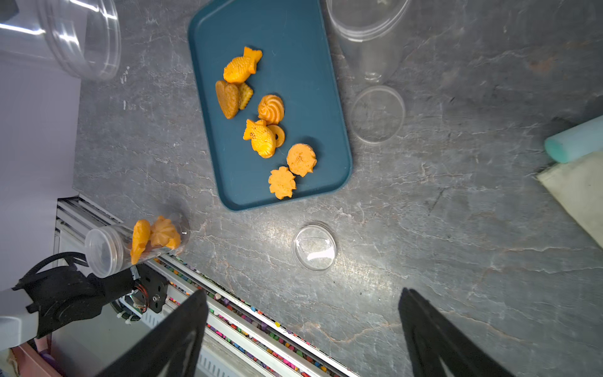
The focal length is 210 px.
<question>How wide does the hand have to open to take the lid near (312, 245)? Round it.</question>
<answer>roughly 6 cm</answer>
<question>What depth would a depth sensor at the camera report for the blue tray near (279, 26)? Round it.</question>
<answer>roughly 30 cm</answer>
<question>What distance separates the lid near (312, 245) from the camera? Round it.</question>
<answer>roughly 30 cm</answer>
